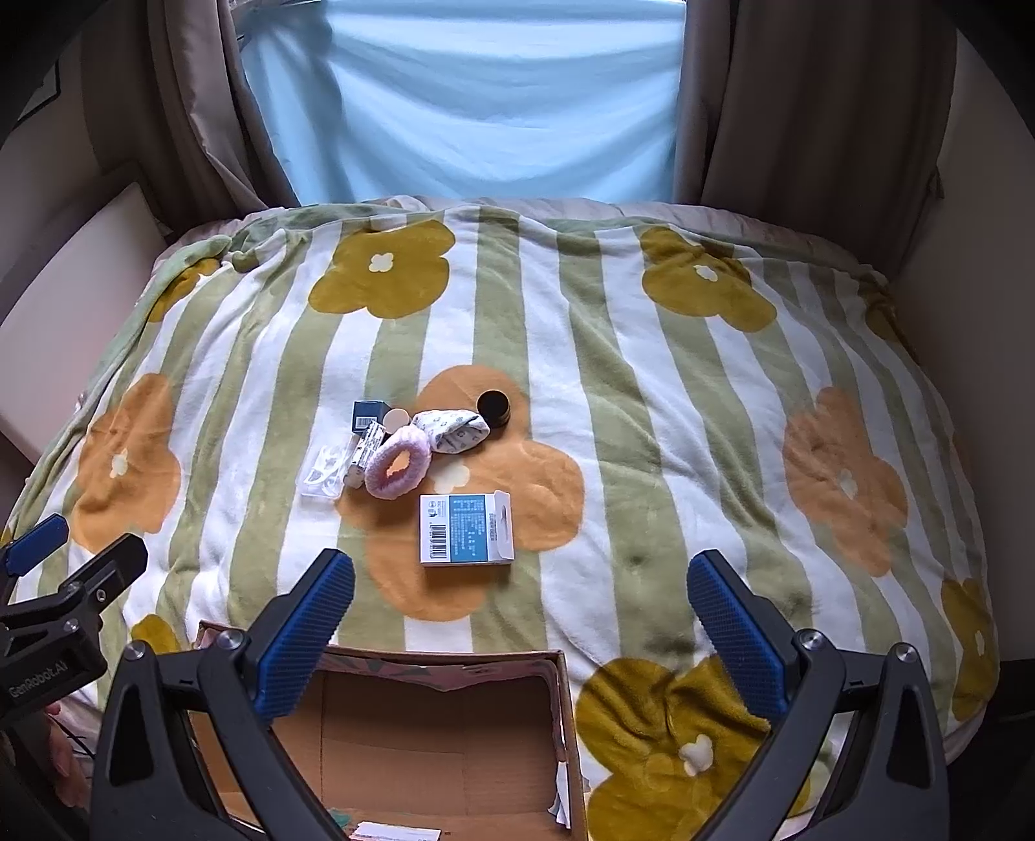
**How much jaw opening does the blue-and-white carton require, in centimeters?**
8.5

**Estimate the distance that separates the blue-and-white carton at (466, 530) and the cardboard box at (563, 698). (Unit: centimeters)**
17.5

